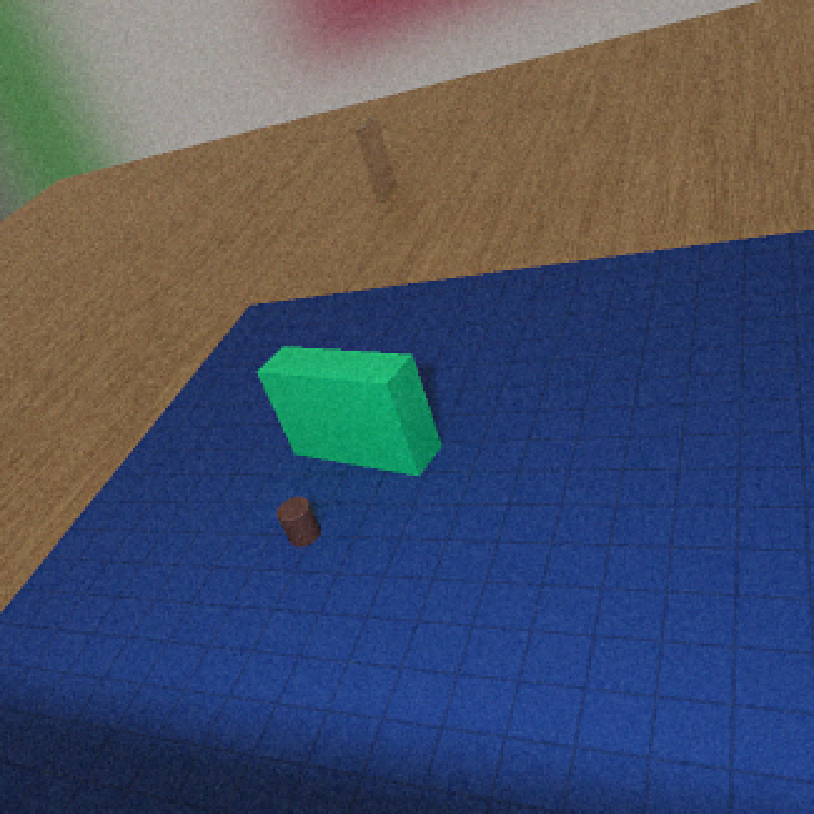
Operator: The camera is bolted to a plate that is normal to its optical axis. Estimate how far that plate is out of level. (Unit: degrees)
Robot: 57 deg
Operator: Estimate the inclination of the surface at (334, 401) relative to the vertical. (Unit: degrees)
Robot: 0 deg
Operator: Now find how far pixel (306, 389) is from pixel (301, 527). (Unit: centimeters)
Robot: 15 cm
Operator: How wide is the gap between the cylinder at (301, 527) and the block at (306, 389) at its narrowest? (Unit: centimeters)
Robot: 9 cm
